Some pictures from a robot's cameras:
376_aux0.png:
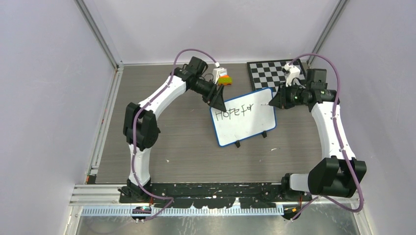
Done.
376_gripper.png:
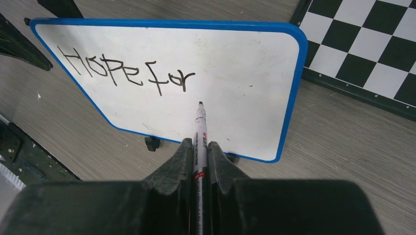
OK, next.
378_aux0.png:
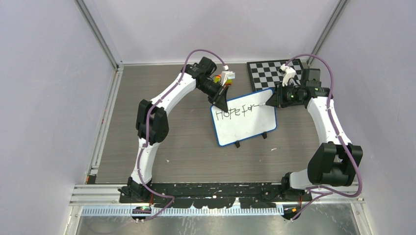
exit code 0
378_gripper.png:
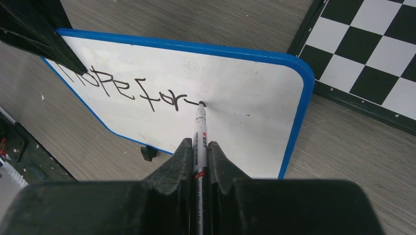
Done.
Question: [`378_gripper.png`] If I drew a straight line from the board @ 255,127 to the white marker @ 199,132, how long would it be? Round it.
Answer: about 8 centimeters

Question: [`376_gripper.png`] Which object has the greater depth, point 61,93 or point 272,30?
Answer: point 61,93

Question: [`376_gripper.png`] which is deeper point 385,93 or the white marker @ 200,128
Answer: point 385,93

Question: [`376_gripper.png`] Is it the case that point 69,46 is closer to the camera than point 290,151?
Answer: yep

